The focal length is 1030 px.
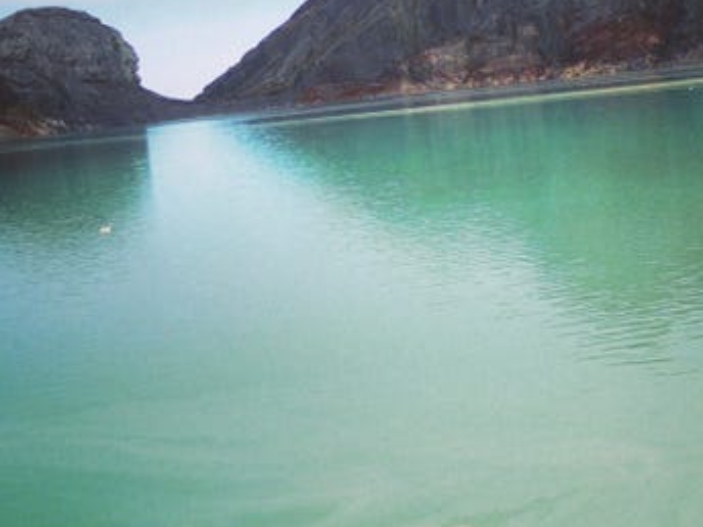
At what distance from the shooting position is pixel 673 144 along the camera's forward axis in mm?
23281

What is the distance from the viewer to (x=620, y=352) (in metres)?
8.21

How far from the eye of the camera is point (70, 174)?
41.4m

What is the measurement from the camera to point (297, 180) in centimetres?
2781

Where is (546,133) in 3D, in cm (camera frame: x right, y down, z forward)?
(633, -422, 3291)

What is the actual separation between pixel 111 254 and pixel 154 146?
4912cm

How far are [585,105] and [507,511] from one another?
4480 centimetres

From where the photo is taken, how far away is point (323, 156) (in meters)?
36.0

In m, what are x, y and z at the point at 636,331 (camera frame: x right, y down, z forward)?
(2.44, 0.59, 8.69)

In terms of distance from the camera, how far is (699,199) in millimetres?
14731

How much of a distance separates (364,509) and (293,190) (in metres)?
19.3

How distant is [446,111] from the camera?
64979mm

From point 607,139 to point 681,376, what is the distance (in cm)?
2060

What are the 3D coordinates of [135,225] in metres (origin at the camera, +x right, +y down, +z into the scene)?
(-4.37, -0.81, 22.00)

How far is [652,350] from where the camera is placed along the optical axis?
8095 millimetres

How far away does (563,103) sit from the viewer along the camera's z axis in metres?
54.5

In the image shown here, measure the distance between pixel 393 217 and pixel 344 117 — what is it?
6016cm
